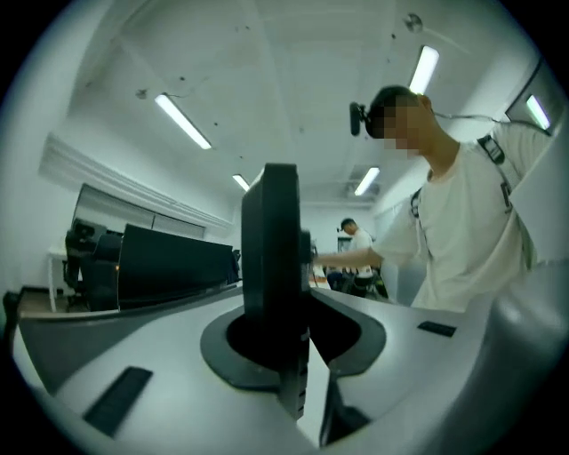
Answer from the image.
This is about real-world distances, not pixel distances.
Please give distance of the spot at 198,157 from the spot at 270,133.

Roughly 2.00 metres.

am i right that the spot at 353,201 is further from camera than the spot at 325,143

Yep.

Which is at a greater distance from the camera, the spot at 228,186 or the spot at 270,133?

The spot at 228,186.

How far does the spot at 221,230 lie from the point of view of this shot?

Roughly 4.99 metres.

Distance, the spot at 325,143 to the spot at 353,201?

Roughly 2.69 metres.

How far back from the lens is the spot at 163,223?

Roughly 2.84 metres.

